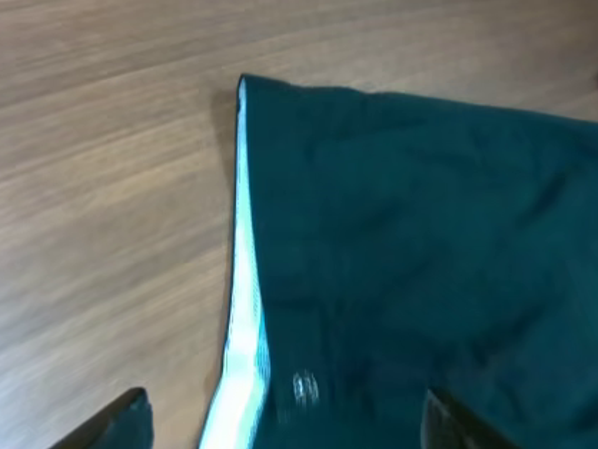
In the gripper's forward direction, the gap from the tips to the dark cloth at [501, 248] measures 26.2 cm.
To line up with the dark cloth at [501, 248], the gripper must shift right.
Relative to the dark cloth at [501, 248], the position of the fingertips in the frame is lower.
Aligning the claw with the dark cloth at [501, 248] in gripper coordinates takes 16.8 cm to the right and 9.1 cm down.
